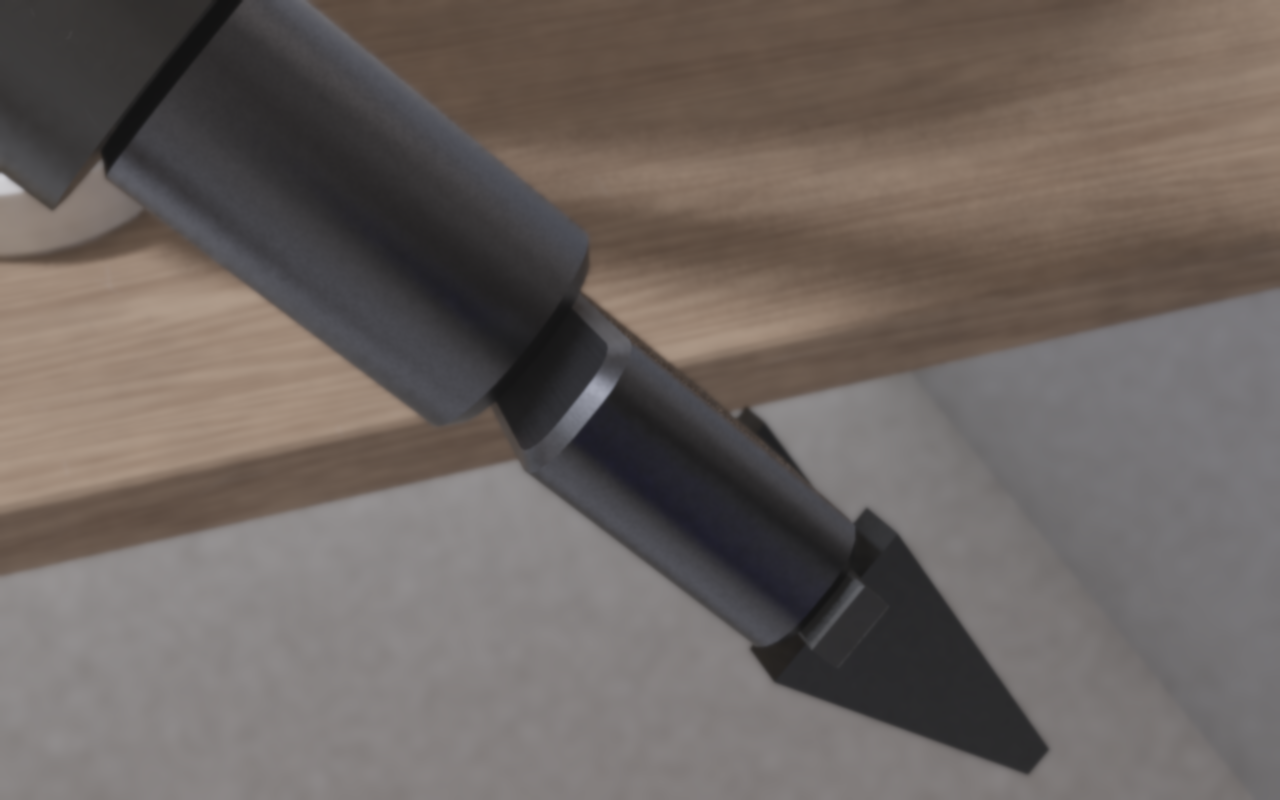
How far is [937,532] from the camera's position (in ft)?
5.632

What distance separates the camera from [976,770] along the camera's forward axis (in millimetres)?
1464

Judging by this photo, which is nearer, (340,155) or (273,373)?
(340,155)

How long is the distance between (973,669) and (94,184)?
1.616 ft

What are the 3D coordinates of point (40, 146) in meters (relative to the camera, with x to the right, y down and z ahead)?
(-0.087, -0.037, 0.242)

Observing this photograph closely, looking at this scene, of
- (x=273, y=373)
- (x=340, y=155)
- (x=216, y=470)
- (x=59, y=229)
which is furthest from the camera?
(x=59, y=229)

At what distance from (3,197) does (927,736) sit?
49.5 cm

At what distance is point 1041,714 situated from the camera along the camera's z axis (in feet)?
4.968

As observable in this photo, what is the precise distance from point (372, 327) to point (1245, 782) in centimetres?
135.0

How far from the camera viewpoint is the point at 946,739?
0.273 meters

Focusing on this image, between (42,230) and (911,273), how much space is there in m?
0.343

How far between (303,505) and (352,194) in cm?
34.2

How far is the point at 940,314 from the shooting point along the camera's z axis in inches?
24.61

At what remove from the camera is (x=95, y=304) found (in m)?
0.637

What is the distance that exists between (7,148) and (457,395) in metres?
0.077

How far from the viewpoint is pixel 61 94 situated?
236mm

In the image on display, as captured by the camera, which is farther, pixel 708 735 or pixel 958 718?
pixel 708 735

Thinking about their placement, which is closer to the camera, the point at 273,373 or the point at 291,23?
the point at 291,23

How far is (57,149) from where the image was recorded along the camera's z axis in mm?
241

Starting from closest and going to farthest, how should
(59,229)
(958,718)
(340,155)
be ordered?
1. (340,155)
2. (958,718)
3. (59,229)

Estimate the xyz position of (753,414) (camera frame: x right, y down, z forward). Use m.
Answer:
(0.023, 0.003, 0.336)

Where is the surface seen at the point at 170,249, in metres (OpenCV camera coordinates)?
(-0.189, -0.061, 0.668)

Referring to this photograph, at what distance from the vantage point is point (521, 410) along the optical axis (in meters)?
0.254
